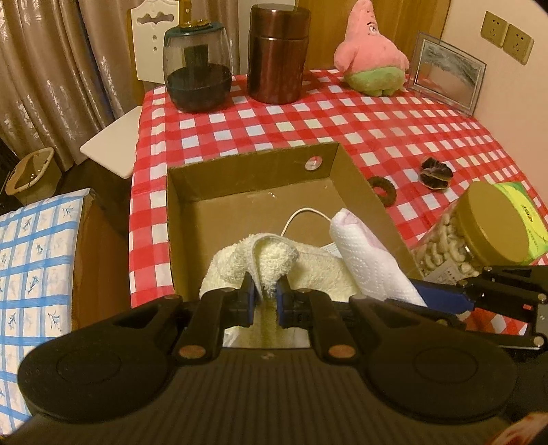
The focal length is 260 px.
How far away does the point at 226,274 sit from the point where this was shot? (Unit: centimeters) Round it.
It's 14 cm away.
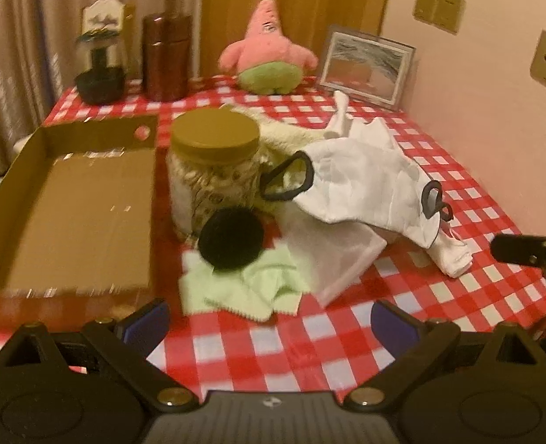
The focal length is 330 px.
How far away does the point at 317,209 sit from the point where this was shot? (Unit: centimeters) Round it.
It's 32 cm away.
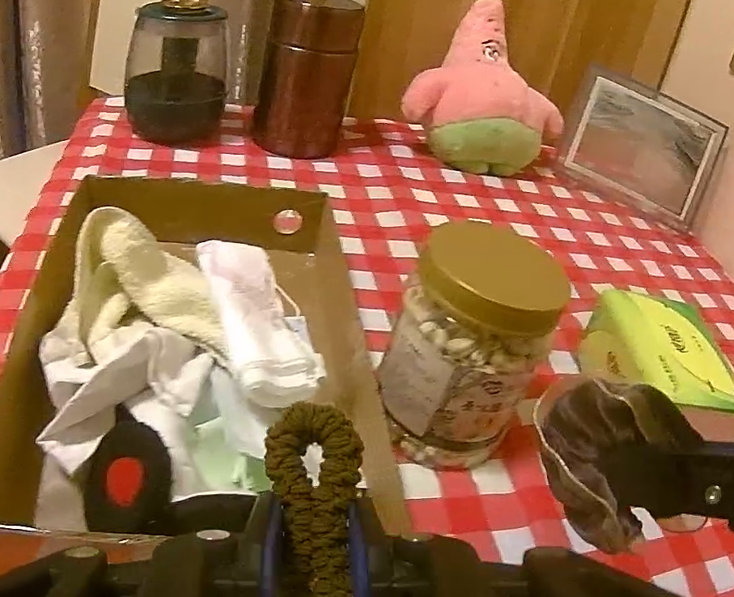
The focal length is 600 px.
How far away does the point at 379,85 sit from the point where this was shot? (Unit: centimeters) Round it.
It's 83 cm away.
